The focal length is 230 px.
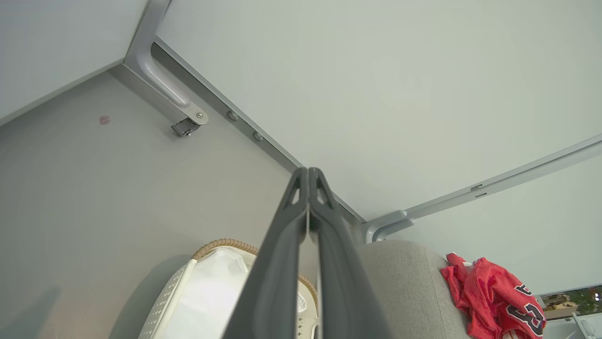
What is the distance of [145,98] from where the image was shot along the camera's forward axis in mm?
542

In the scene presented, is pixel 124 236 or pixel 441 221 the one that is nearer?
pixel 124 236

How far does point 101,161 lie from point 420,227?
3.310ft

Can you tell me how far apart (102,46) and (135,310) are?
445mm

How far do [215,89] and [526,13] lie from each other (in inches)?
28.27

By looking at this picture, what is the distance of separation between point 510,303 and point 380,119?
49.6cm

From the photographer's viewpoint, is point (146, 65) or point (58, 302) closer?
point (58, 302)

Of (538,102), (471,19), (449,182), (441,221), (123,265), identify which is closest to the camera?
(123,265)

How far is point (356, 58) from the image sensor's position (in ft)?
1.73

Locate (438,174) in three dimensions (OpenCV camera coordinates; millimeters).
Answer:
(432, 43, 718)

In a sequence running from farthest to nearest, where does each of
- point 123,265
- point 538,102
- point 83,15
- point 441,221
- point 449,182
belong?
point 441,221 > point 449,182 > point 538,102 > point 123,265 > point 83,15

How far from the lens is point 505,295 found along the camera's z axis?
1.435 feet

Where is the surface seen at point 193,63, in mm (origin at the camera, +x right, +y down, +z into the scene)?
(-284, -253, 588)

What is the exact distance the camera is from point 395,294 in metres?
0.50

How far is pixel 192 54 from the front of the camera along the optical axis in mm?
573

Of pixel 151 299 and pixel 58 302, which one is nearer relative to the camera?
pixel 58 302

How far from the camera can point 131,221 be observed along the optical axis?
1.357 feet

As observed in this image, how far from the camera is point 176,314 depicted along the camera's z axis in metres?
0.34

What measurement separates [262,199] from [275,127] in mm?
220

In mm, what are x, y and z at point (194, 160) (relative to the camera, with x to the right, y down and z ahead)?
(-270, -2, 570)

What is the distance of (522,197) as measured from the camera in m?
0.73

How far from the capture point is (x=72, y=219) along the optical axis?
13.83 inches

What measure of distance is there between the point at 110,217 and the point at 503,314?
31.12 inches
